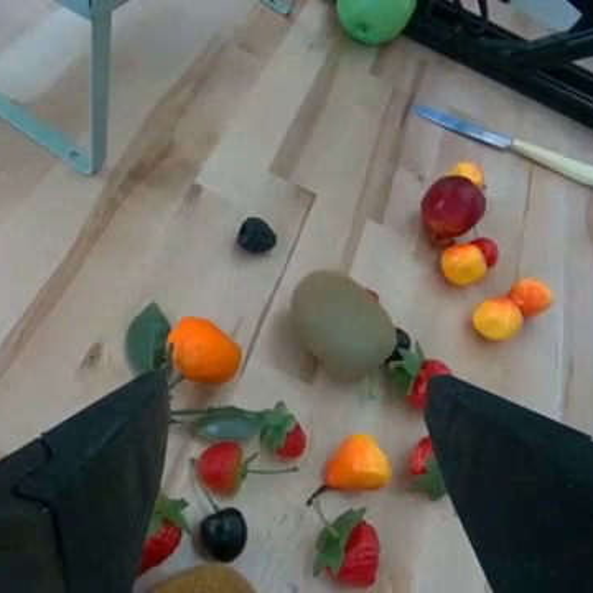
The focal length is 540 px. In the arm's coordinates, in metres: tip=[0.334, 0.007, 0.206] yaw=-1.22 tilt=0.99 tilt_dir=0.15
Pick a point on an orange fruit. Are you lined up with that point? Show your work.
Orange fruit: at (203, 350)
Spot straight below the gripper: (164, 551)
Error right in the picture ≈ 0.008 m
Error up in the picture ≈ 0.096 m
Picture right, in the arm's axes = (cos(yaw), sin(yaw)) = (cos(-1.22), sin(-1.22)) = (0.344, -0.939)
Picture up, in the arm's axes = (-sin(yaw), cos(yaw)) = (0.939, 0.344)
Move = error right × picture right + error up × picture up = 0.008 × (0.344, -0.939) + 0.096 × (0.939, 0.344) = (0.093, 0.026) m
New position = tip + move = (0.334, 0.007) + (0.093, 0.026) = (0.427, 0.033) m
Length of the move = √(0.093² + 0.026²) = 0.097 m
Lined up (within 0.02 m)? 0.097 ≥ 0.02, so no
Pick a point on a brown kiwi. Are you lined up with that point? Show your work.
Brown kiwi: at (343, 318)
Spot straight below the gripper: (164, 551)
Error right in the picture ≈ 0.091 m
Error up in the picture ≈ 0.129 m
Picture right, in the arm's axes = (cos(yaw), sin(yaw)) = (cos(-1.22), sin(-1.22)) = (0.344, -0.939)
Picture up, in the arm's axes = (-sin(yaw), cos(yaw)) = (0.939, 0.344)
Move = error right × picture right + error up × picture up = 0.091 × (0.344, -0.939) + 0.129 × (0.939, 0.344) = (0.152, -0.041) m
New position = tip + move = (0.334, 0.007) + (0.152, -0.041) = (0.486, -0.034) m
Length of the move = √(0.152² + (-0.041)²) = 0.157 m
Lined up (within 0.02 m)? 0.157 ≥ 0.02, so no
